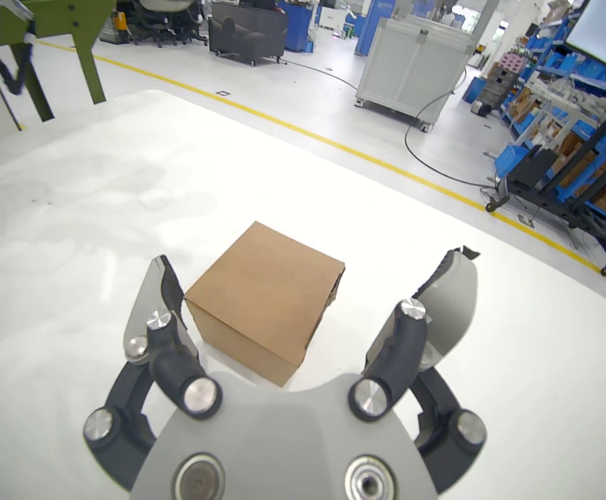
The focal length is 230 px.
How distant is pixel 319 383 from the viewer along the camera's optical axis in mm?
191

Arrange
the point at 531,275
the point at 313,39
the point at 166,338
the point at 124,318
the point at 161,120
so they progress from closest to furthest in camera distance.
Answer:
the point at 166,338, the point at 124,318, the point at 531,275, the point at 161,120, the point at 313,39

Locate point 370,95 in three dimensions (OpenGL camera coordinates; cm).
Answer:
(96.6, 177.9, -267.8)

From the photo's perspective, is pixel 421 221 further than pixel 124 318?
Yes

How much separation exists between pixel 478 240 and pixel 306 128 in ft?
6.674

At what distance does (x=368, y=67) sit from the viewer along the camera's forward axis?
2531 mm

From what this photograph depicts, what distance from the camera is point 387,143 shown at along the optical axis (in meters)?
2.147

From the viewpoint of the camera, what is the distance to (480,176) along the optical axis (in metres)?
2.021

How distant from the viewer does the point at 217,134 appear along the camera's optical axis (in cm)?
42.2

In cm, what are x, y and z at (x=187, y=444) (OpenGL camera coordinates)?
(-2.3, -4.5, -4.8)

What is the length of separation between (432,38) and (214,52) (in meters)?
3.197

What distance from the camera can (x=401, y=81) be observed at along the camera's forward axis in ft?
8.038

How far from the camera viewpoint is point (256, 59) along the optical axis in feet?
11.358

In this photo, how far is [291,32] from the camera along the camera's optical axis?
13.012 feet

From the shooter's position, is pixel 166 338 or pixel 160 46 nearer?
pixel 166 338

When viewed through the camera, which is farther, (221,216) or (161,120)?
(161,120)

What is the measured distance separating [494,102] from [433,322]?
514.1cm

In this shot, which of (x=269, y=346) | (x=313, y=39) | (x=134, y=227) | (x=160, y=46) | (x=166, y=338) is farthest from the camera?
(x=313, y=39)

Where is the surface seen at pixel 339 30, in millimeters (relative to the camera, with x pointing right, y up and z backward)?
(1206, 5197, -5259)

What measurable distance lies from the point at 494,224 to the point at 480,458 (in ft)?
6.383

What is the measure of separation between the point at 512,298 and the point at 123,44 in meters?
5.146

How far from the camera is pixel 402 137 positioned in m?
2.329

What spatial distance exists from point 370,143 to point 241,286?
7.565ft
